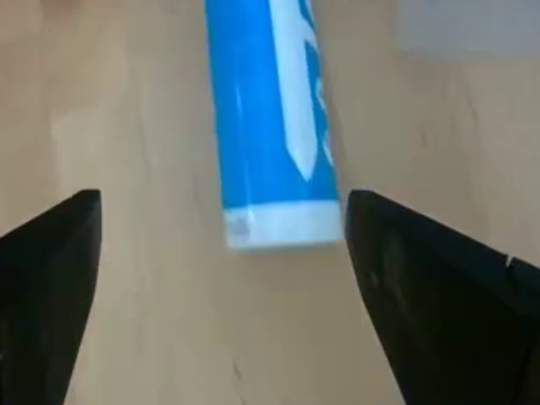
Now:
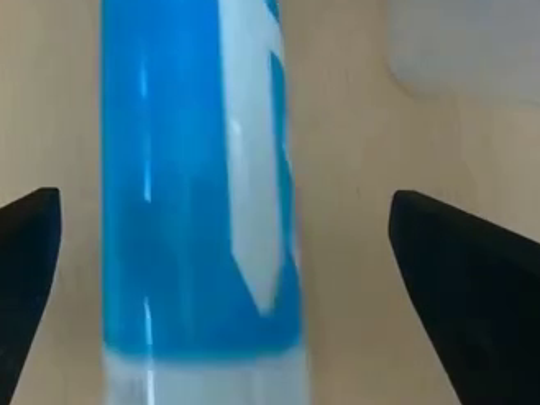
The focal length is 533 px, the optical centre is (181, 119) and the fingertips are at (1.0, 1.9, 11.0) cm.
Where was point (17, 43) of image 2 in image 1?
[157, 57]
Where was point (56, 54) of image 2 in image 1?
[182, 62]
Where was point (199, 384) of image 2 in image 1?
[276, 214]
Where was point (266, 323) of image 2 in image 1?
[309, 185]
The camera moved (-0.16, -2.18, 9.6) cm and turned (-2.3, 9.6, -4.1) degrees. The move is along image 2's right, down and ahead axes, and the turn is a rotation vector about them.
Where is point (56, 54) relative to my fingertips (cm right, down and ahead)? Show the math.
Same point in image 1: (182, 62)
Lens distortion: small
With the camera's turn undone = (182, 62) rotated by (2.3, -9.6, 4.1) degrees = (97, 36)
Disparity in x = 97 - 56 = 41 px
Pixels from centre = 97 - 181 = -84 px
Depth = (focal length * move right - pixels from centre * move ahead) / disparity = (533 * (-0.16) - (-84) * 9.6) / 41 = (-85.28 - (-806.4)) / 41 = 721.12 / 41 = 17.6 cm
Right of the camera = (x - centre x) * depth / focal length = (56 - 181) * 17.6 / 533 = -4.1 cm
Down from the camera = (y - centre y) * depth / focal length = (54 - 119) * 17.6 / 533 = -2.1 cm
Offset = (right, down, depth) - fingertips = (-4.1, -2.1, 17.6) - (1.0, 1.9, 11.0) = (-5.1, -4.0, 6.6) cm
If I closed now, would that point be between the fingertips? no
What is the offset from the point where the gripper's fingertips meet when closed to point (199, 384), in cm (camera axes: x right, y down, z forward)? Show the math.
Same point in image 1: (276, 214)
Lens distortion: small
With the camera's turn undone = (276, 214) rotated by (2.3, -9.6, 4.1) degrees = (179, 194)
Disparity in y = 194 - 384 = -190 px
Pixels from centre = 194 - 119 = 75 px
Depth = (focal length * move down - pixels from centre * move ahead) / disparity = (533 * (-2.18) - 75 * 9.6) / (-190) = (-1161.94 - 720) / (-190) = -1881.94 / (-190) = 9.9 cm
Right of the camera = (x - centre x) * depth / focal length = (199 - 181) * 9.9 / 533 = 0.3 cm
Down from the camera = (y - centre y) * depth / focal length = (384 - 119) * 9.9 / 533 = 4.9 cm
Offset = (right, down, depth) - fingertips = (0.3, 4.9, 9.9) - (1.0, 1.9, 11.0) = (-0.7, 3.0, -1.1) cm
If I closed now, would that point be between the fingertips? no
